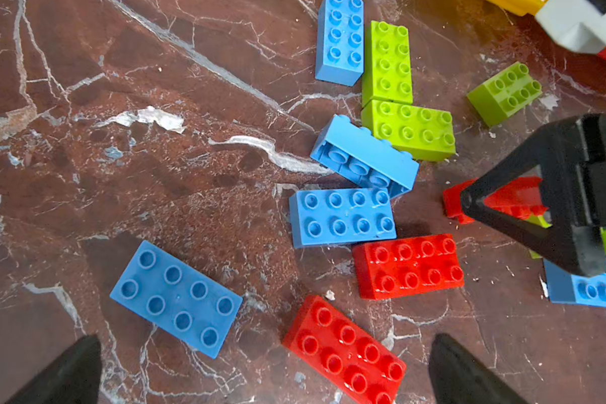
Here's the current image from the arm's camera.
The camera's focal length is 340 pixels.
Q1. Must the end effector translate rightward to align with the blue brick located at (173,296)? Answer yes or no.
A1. no

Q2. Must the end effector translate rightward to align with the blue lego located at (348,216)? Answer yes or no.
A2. yes

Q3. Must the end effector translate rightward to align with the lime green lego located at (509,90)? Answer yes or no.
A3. yes

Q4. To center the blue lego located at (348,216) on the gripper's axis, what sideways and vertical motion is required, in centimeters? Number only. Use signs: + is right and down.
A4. 5.6, 3.7

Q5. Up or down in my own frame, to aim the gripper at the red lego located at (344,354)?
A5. down

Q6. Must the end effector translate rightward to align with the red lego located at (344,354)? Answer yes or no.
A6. yes

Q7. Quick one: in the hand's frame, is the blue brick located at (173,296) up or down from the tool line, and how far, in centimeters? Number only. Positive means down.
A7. 5.4

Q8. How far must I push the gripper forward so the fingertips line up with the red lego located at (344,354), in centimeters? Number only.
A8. 6.4

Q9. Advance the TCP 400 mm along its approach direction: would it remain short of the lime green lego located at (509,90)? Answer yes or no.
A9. no

